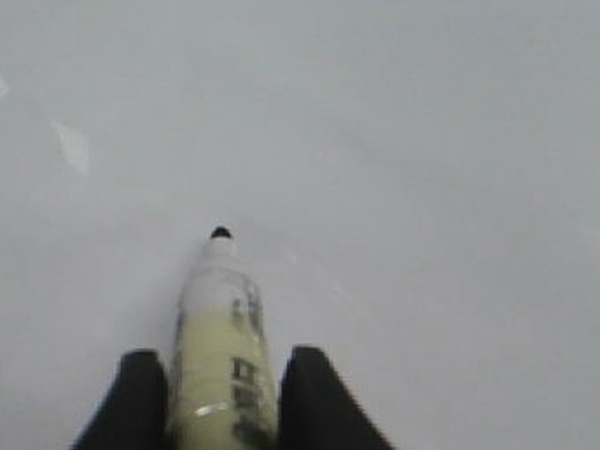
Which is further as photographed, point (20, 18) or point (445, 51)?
point (20, 18)

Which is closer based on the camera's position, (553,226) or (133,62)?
(553,226)

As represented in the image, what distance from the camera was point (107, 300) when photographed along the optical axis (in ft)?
0.692

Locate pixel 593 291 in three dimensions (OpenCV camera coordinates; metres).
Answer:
(0.061, 0.014, 0.185)

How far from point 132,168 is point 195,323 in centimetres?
10.6

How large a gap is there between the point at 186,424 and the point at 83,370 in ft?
0.397

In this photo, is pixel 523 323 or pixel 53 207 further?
pixel 53 207

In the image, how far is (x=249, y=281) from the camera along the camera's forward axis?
0.629 feet

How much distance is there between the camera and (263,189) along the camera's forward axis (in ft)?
0.664

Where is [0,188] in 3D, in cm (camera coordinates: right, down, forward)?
(-7.9, -1.0, 22.0)

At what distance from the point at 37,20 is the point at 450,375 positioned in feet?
0.447

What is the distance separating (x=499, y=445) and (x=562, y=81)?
0.257 ft

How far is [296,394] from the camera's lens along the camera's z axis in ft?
0.332

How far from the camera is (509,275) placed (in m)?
0.189

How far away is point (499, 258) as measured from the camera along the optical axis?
189 mm

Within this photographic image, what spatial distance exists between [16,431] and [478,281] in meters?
0.120

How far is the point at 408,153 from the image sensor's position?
19.5 centimetres

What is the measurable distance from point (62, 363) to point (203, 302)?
0.111m

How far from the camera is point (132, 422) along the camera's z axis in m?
0.092

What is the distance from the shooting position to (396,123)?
0.642 ft

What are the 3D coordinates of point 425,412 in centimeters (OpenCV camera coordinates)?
(2.7, 4.1, 19.2)
